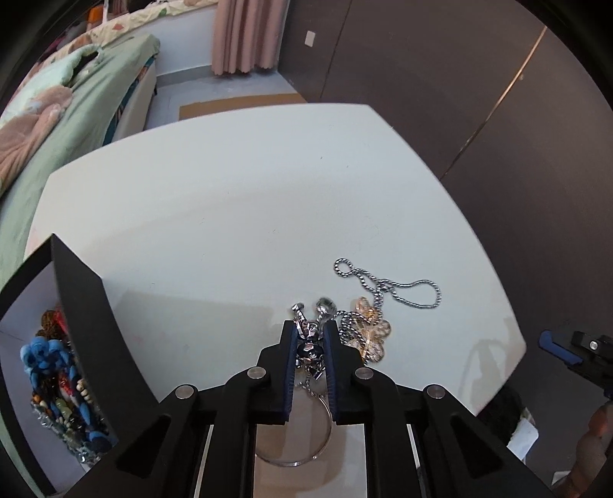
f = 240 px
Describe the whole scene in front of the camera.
A black gripper is over a white table, with a tangle of silvery chain, a ring and small charms at its fingertips. A dark open box holding colourful beaded items is on the left. Behind the table are a bed with a green cover, a pinkish curtain and dark brown panels.
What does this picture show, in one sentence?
A black two-fingered gripper is reaching over a white table at a silvery chain with charms, beside a box of colourful beaded items.
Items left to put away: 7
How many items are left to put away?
7 items
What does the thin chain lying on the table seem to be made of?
Silvery metal
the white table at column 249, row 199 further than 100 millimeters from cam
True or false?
True.
